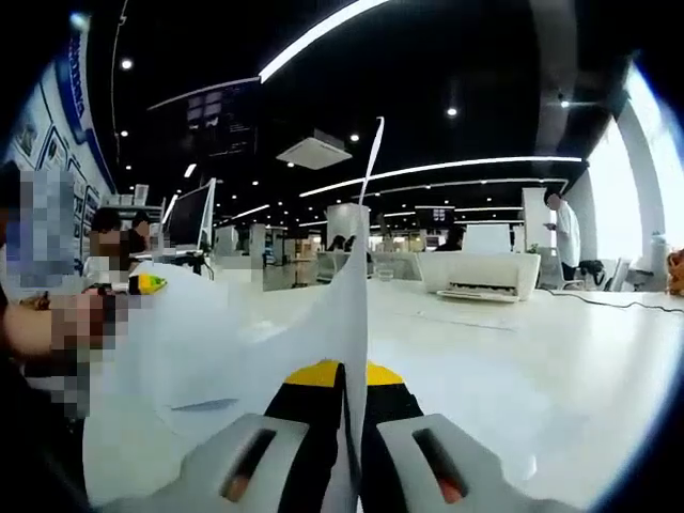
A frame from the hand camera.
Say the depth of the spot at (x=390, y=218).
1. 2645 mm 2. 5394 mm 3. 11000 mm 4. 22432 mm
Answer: 2
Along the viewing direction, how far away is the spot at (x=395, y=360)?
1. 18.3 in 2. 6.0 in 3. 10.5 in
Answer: 3
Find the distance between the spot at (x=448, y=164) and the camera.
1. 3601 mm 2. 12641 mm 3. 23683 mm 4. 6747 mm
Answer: 1
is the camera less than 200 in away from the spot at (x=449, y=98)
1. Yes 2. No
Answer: 1
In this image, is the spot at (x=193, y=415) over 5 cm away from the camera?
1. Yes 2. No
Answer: 1
